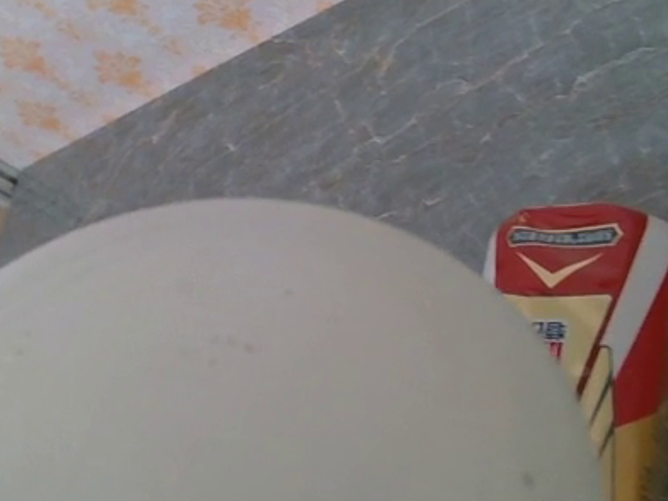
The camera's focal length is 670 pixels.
(1) Find the distance between the cap @ 210,471 and the camera. (in mm) Reply in plain English.
Solution: The camera is separated from the cap @ 210,471 by 52 mm.
(2) Depth check: is point 285,70 in front of point 580,0 from the camera's point of view? Return a boolean.
Solution: false
(3) delta depth point 539,316 vs point 145,297 (mm)? Reply in plain English.
Solution: The difference in camera distance, point 539,316 minus point 145,297, is 170 mm.
